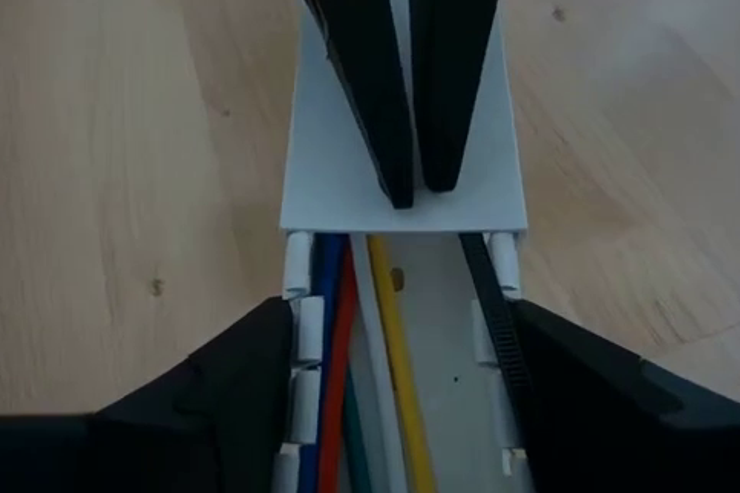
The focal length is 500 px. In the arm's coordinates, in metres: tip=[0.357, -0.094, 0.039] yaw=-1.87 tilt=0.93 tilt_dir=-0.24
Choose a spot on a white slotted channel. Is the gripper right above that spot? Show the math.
White slotted channel: pixel (443, 302)
Going straight down, the gripper lands at: (396, 354)
Error right in the image ≈ 0.013 m
Error up in the image ≈ 0.018 m
Image right, in the arm's axes = (cos(yaw), sin(yaw)) = (cos(-1.87), sin(-1.87)) = (-0.295, -0.956)
Image up, in the arm's axes = (-sin(yaw), cos(yaw)) = (0.956, -0.295)
Move = error right × image right + error up × image up = 0.013 × (-0.295, -0.956) + 0.018 × (0.956, -0.295) = (0.013, -0.018) m
Goal = tip + move = (0.357, -0.094) + (0.013, -0.018) = (0.370, -0.112) m
Distance to move = √(0.013² + (-0.018)²) = 0.022 m
Lined up (within 0.02 m)? 0.022 ≥ 0.02, so no
